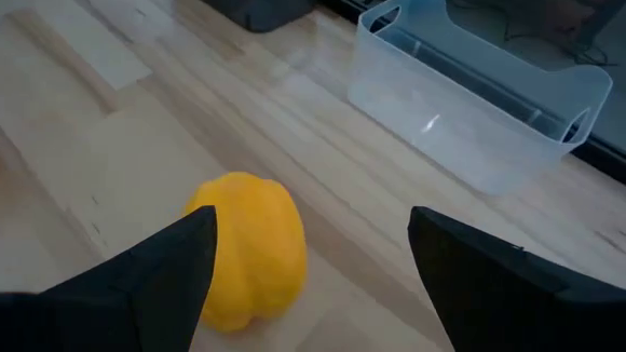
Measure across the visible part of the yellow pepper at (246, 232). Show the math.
Physical span ≈ 8.2 cm
Opposite edges: (237, 172), (259, 318)
Span in pixels = √((259 - 237)² + (318 - 172)²) = 148 px
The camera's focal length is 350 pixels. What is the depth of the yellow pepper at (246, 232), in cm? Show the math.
Depth = focal length · physical span / span in pixels = 350 · 8.2 / 148 = 19.4 cm
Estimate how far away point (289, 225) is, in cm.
18.8
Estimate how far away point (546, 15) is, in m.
2.405
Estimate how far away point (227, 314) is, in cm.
18.5
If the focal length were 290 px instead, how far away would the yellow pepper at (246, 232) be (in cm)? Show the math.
Depth = focal length · physical span / span in pixels = 290 · 8.2 / 148 = 16.1 cm
